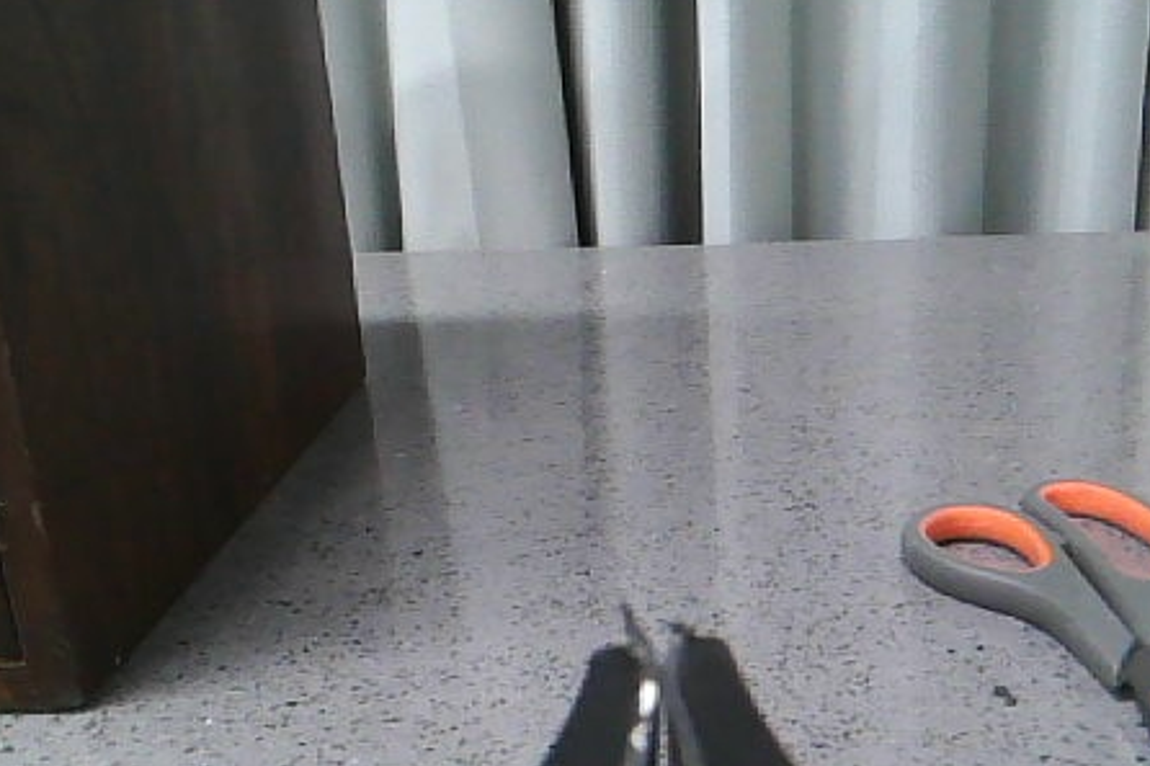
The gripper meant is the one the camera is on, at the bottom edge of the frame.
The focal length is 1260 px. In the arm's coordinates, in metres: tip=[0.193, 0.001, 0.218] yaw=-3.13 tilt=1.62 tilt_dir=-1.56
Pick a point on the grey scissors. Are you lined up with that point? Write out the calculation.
Grey scissors: at (1120, 604)
Spot straight below the gripper: below the picture
Error right in the picture ≈ 0.112 m
Error up in the picture ≈ 0.186 m
Picture right, in the arm's axes = (cos(yaw), sin(yaw)) = (cos(-3.13), sin(-3.13)) = (-1.000, -0.012)
Picture up, in the arm's axes = (-sin(yaw), cos(yaw)) = (0.012, -1.000)
Move = error right × picture right + error up × picture up = 0.112 × (-1.000, -0.012) + 0.186 × (0.012, -1.000) = (-0.110, -0.187) m
Target = tip + move = (0.193, 0.001) + (-0.110, -0.187) = (0.083, -0.186) m
Length of the move = √((-0.110)² + (-0.187)²) = 0.217 m
Lined up (within 0.02 m)? 0.217 ≥ 0.02, so no
